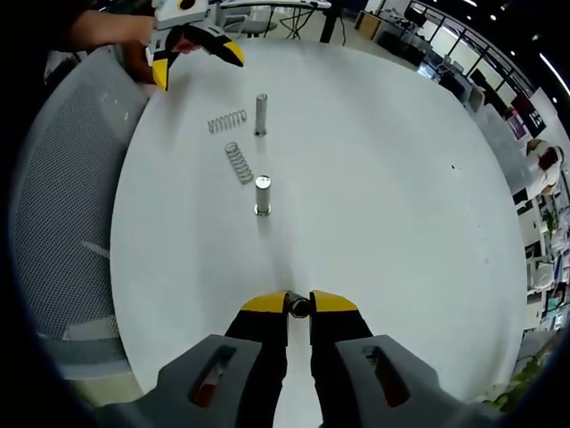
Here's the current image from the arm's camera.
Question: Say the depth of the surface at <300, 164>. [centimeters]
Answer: 21.7 centimeters.

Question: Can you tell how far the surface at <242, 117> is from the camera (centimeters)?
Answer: Close to 23.1 centimeters.

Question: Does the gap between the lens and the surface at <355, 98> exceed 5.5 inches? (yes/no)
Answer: yes

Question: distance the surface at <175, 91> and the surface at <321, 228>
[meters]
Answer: Roughly 0.344 meters.

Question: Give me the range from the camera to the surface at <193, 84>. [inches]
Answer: The surface at <193, 84> sits about 10.0 inches away.

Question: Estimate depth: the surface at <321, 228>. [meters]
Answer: Estimated at 0.192 meters.

